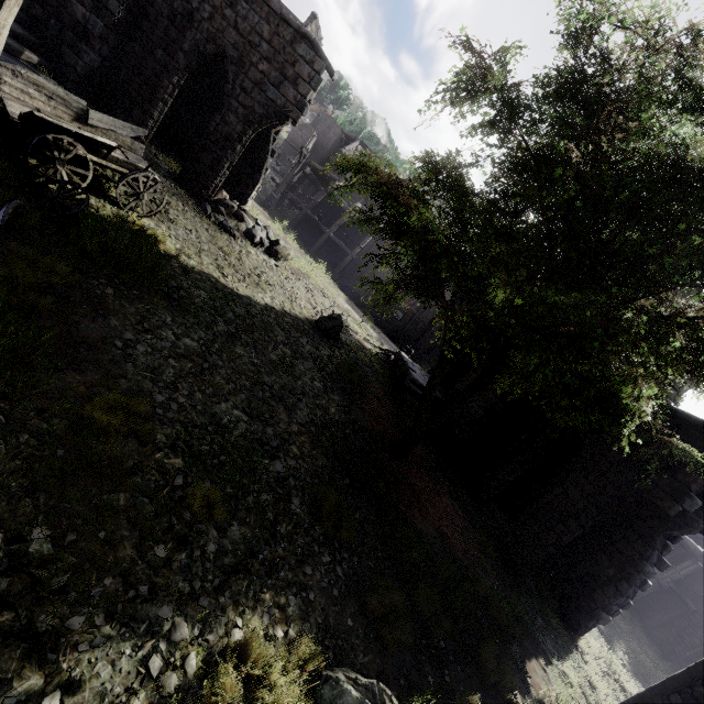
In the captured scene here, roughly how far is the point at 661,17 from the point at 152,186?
1020cm

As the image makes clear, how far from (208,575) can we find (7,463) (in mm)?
2402

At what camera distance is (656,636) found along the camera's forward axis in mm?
17953

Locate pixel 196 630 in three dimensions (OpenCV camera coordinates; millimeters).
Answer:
(-1598, 2862, 3613)

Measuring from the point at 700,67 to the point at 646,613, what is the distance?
25271 mm

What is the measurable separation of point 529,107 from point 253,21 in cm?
1054

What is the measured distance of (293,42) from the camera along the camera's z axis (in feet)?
39.3

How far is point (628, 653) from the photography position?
45.9ft

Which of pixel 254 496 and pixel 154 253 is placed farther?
pixel 154 253

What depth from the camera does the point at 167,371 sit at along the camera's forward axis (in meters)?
6.12

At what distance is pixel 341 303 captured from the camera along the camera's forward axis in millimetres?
21359

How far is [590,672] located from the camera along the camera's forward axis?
1004cm

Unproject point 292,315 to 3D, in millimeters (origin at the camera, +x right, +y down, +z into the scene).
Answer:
(-2153, -1323, 12641)

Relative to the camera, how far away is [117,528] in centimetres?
380

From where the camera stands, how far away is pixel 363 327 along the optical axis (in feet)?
67.6

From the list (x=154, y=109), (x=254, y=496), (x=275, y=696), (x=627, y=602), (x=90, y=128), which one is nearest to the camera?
(x=275, y=696)

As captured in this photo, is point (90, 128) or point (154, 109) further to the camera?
point (154, 109)

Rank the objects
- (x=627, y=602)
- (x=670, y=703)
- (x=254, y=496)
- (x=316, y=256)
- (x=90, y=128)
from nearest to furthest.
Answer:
(x=254, y=496) → (x=670, y=703) → (x=90, y=128) → (x=627, y=602) → (x=316, y=256)

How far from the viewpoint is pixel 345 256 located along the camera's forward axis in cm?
2666

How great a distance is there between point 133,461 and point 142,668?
214 centimetres

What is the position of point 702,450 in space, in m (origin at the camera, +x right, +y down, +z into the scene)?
(8.79, 2.47, 8.84)

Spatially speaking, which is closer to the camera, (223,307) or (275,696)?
(275,696)

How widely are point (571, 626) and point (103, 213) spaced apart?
59.0ft
